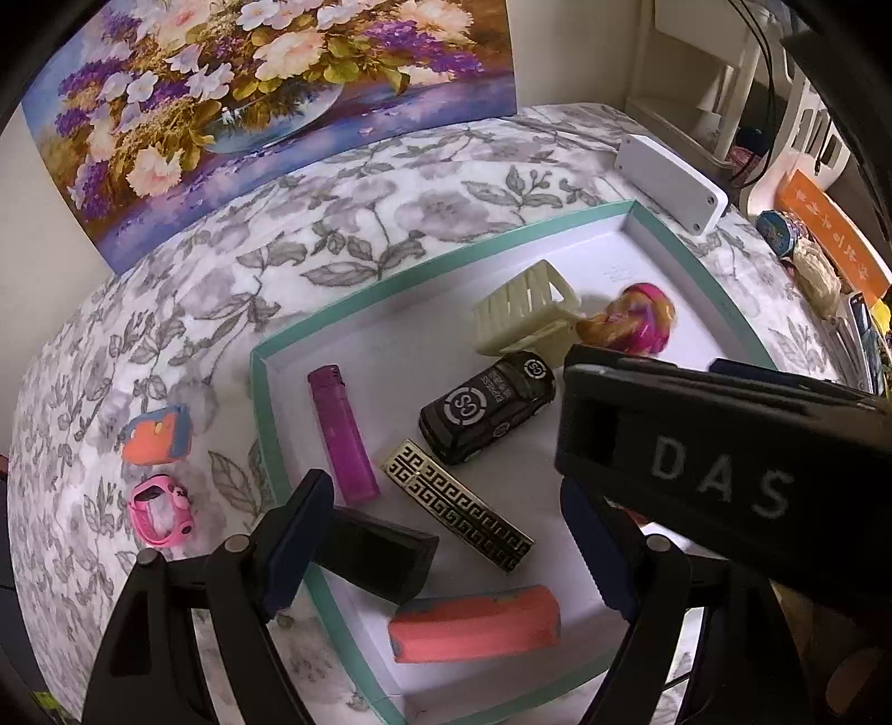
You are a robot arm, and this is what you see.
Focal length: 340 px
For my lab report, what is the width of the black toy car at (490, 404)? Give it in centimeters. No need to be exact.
roughly 3 centimeters

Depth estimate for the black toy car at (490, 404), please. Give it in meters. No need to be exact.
The black toy car at (490, 404) sits about 0.15 meters away.

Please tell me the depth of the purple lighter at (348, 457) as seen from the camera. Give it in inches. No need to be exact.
Somewhere near 7 inches.

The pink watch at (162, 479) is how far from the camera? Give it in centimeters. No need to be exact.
Its depth is about 17 centimeters.

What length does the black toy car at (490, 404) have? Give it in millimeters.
My estimate is 70 millimeters.

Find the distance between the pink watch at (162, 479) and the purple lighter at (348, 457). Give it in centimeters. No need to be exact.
Around 14 centimeters, point to point.

